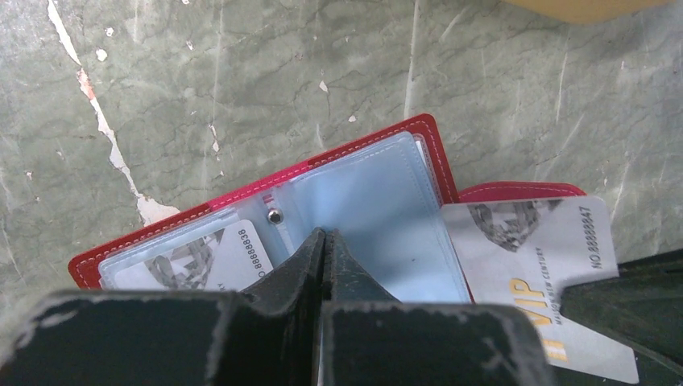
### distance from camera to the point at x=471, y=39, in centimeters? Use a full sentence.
In this image, the depth of the point at x=471, y=39 is roughly 15.0 centimeters.

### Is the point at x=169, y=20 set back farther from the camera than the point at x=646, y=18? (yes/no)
no

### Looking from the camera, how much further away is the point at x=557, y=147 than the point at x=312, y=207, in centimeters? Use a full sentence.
From the viewpoint, the point at x=557, y=147 is farther than the point at x=312, y=207 by approximately 2.6 centimeters.

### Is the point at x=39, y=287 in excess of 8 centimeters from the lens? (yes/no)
yes

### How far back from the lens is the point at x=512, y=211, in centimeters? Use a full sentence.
The camera is separated from the point at x=512, y=211 by 12.1 centimeters.

